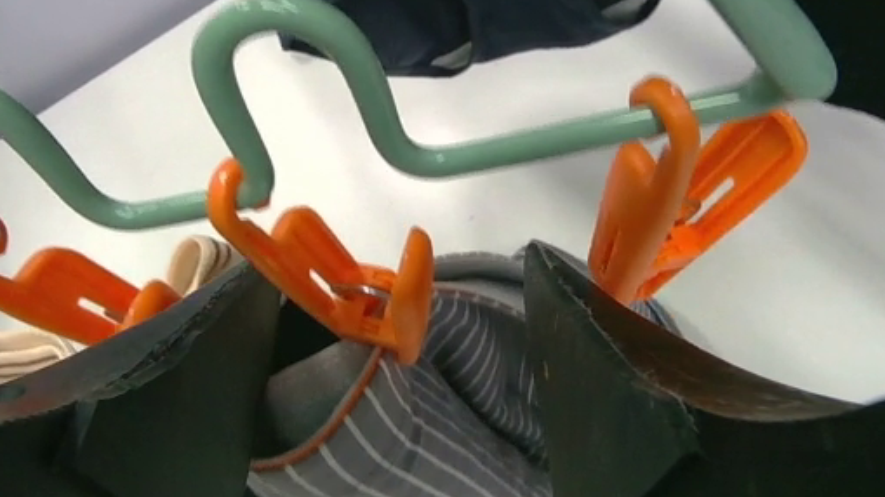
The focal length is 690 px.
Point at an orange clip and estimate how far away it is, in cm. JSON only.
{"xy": [59, 277], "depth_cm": 14.1}
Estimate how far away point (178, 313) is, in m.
0.104
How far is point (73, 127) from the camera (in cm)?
63.2
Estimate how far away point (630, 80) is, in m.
0.472
